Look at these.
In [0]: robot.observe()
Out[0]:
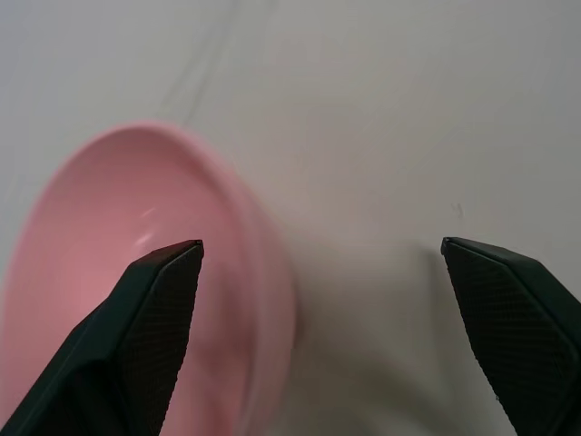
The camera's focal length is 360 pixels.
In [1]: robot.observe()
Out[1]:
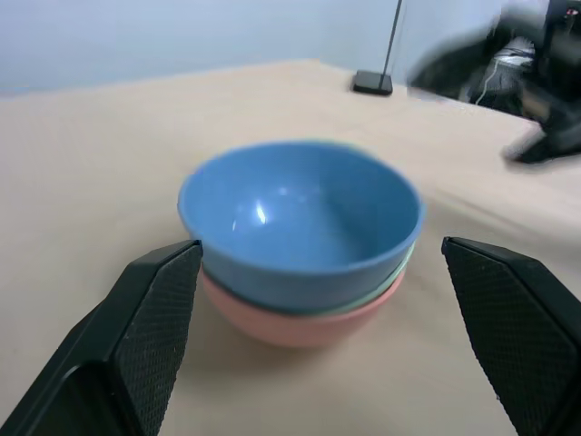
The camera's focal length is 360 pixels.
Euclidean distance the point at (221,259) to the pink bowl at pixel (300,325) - 5.0 cm.
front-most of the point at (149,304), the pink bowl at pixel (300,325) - The point at (149,304).
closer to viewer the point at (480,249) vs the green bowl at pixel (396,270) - The point at (480,249).
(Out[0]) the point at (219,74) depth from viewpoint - 18.2 cm.
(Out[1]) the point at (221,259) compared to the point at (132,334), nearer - The point at (132,334).
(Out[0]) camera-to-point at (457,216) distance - 11.8 cm.
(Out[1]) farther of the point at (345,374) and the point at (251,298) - The point at (345,374).
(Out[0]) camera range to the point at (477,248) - 8.7 cm.
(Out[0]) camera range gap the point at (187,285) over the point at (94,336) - 2.8 cm.
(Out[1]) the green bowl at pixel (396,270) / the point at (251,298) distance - 7.6 cm.
